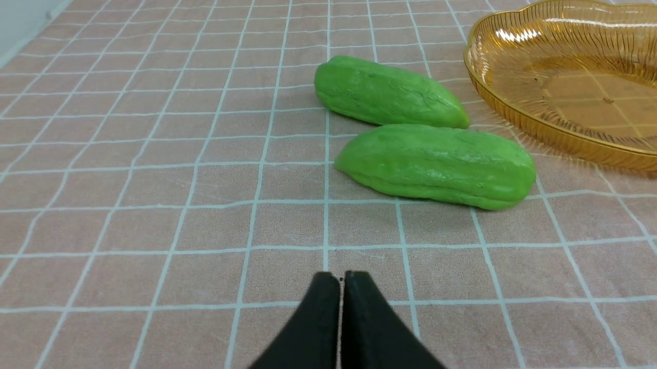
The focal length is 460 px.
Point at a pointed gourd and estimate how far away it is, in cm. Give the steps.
Location: (387, 92)
Opposite edges: (314, 78), (468, 116)
Span in pixels = √((468 - 314)² + (116 - 78)²) = 159 px
Real span ≈ 12.5 cm
Distance = focal length × real span / span in pixels = 460 × 12.5 / 159 = 36.2 cm
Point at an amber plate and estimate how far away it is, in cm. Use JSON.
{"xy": [590, 97], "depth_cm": 39.4}
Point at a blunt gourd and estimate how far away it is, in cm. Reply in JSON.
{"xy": [436, 167], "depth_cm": 28.0}
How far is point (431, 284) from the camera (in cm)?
25.8
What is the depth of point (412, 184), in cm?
29.0
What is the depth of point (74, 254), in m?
0.28
